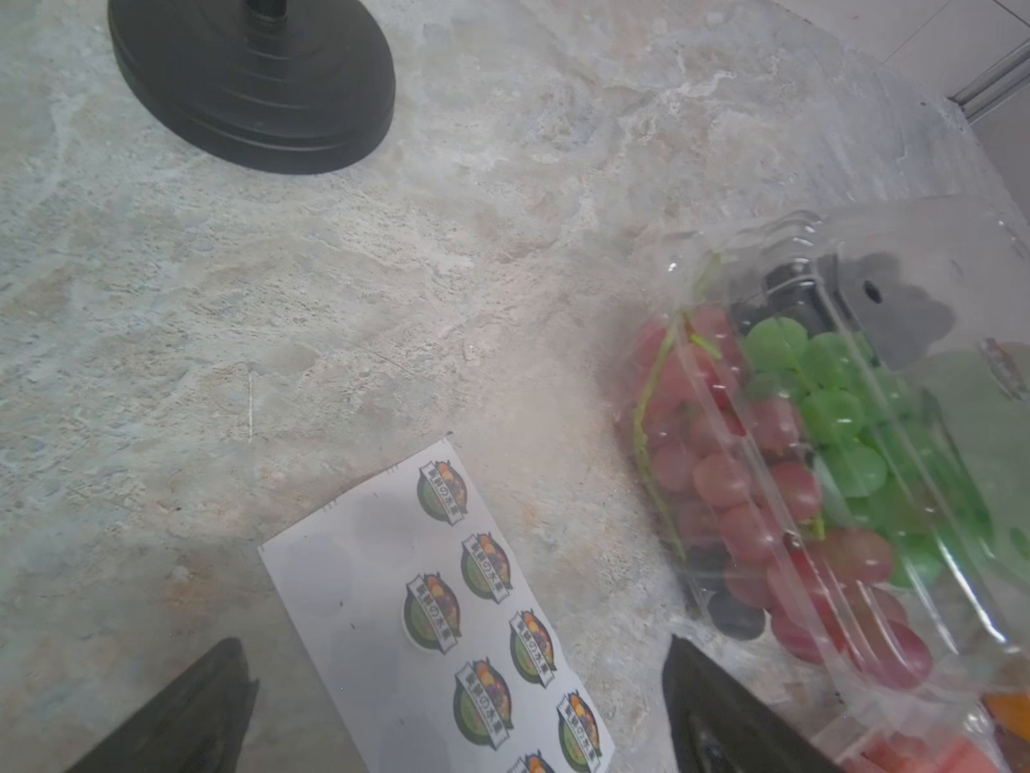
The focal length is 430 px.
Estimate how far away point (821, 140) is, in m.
0.36
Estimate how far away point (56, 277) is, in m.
0.14
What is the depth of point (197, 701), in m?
0.07
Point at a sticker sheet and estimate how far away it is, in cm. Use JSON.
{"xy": [365, 535], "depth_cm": 14.1}
